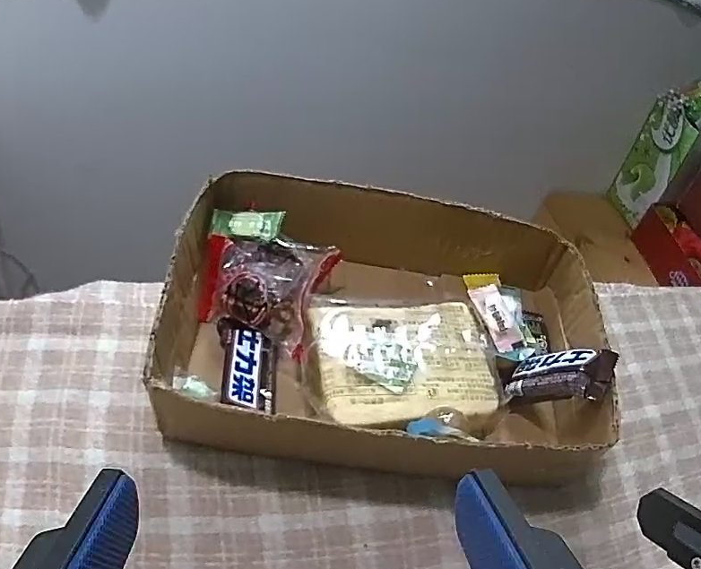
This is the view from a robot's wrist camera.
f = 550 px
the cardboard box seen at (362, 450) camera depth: 27.4 centimetres.
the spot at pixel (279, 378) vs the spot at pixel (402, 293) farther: The spot at pixel (402, 293).
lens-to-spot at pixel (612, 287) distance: 44.8 centimetres.
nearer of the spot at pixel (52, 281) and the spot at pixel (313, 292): The spot at pixel (313, 292).
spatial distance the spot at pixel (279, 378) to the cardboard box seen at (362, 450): 7.6 centimetres.
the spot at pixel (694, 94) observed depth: 77.9 centimetres.
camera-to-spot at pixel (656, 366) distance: 39.8 centimetres.
